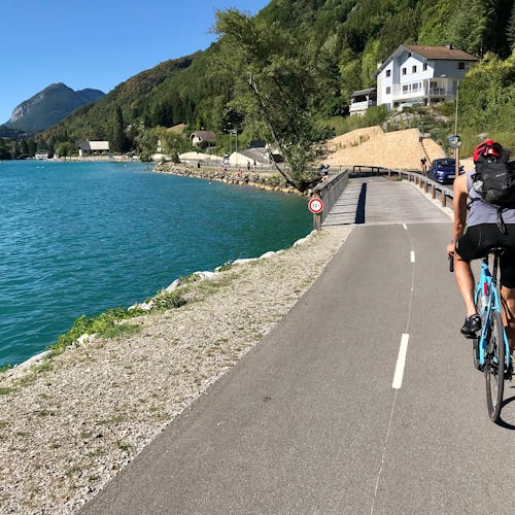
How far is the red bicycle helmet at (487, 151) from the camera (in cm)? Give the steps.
Edges: (472, 154), (502, 148)
Actual size ≈ 30.2 cm
Apparent size = sqrt((502 - 472)^2 + (154 - 148)^2) = 31 px
Focal length ≈ 490 px
Depth = focal length * actual size / apparent size = 490 * 30.2 / 31 = 477.4 cm
